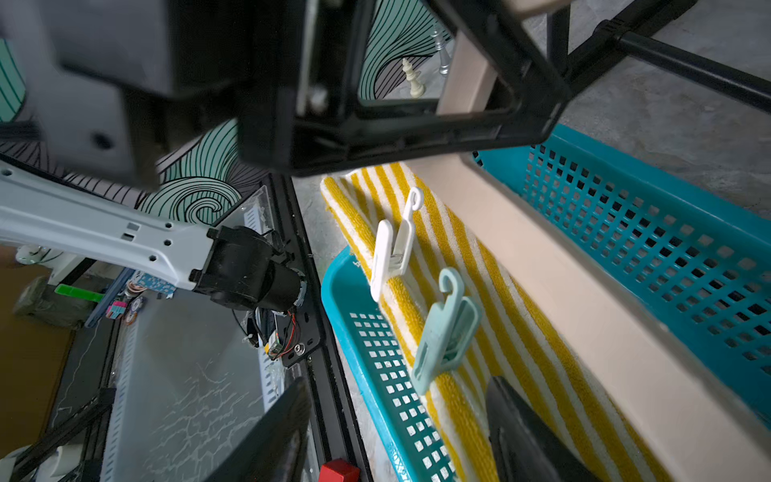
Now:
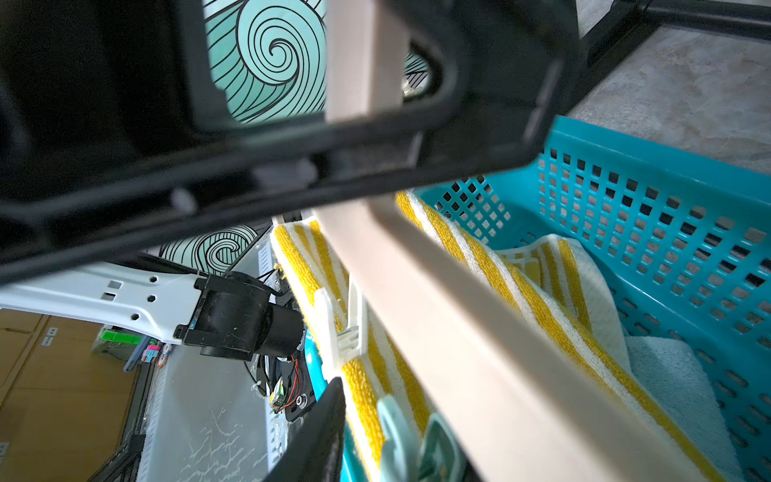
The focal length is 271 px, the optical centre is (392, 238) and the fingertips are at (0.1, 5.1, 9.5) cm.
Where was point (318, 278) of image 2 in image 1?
[365, 220]
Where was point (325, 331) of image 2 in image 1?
[382, 251]
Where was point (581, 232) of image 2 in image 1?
[553, 215]
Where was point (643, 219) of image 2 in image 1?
[600, 206]
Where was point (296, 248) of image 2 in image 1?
[345, 196]
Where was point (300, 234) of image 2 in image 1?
[345, 186]
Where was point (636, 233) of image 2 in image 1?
[594, 217]
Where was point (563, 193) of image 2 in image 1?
[544, 181]
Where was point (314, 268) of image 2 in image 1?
[361, 213]
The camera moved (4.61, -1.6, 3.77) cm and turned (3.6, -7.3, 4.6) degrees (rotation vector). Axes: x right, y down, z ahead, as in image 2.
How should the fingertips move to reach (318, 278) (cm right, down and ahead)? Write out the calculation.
In image 1: (365, 220)
Lens distortion: small
With the camera's turn undone = (365, 220) rotated by (-3.6, 7.3, -4.6) degrees = (399, 238)
Parallax in x = 399 − 318 = 81 px
Pixels from centre = 399 − 392 = 7 px
Depth = (focal length × move right − pixels from centre × move ahead) / parallax = (271 × 4.61 − 7 × 3.77) / 81 = (1249.31 − 26.39) / 81 = 1222.92 / 81 = 15.1 cm
Right of the camera = (x − centre x) × depth / focal length = (318 − 392) × 15.1 / 271 = -4.1 cm
Down from the camera = (y − centre y) × depth / focal length = (278 − 238) × 15.1 / 271 = 2.2 cm
From the fingertips = (right, down, depth) − fingertips = (-4.1, 2.2, 15.1) − (0.1, 5.1, 9.5) = (-4.2, -2.9, 5.6) cm
Is that point where the fingertips would close? no
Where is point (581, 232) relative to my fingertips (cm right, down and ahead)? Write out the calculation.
In image 1: (553, 215)
Lens distortion: small
With the camera's turn undone = (553, 215) rotated by (-3.6, 7.3, -4.6) degrees = (601, 215)
Parallax in x = 601 − 581 = 20 px
Pixels from centre = 601 − 392 = 209 px
Depth = (focal length × move right − pixels from centre × move ahead) / parallax = (271 × 4.61 − 209 × 3.77) / 20 = (1249.31 − 787.93) / 20 = 461.38 / 20 = 23.1 cm
Right of the camera = (x − centre x) × depth / focal length = (581 − 392) × 23.1 / 271 = 16.1 cm
Down from the camera = (y − centre y) × depth / focal length = (232 − 238) × 23.1 / 271 = -0.5 cm
From the fingertips = (right, down, depth) − fingertips = (16.1, -0.5, 23.1) − (0.1, 5.1, 9.5) = (16.0, -5.6, 13.6) cm
Is that point where the fingertips would close? no
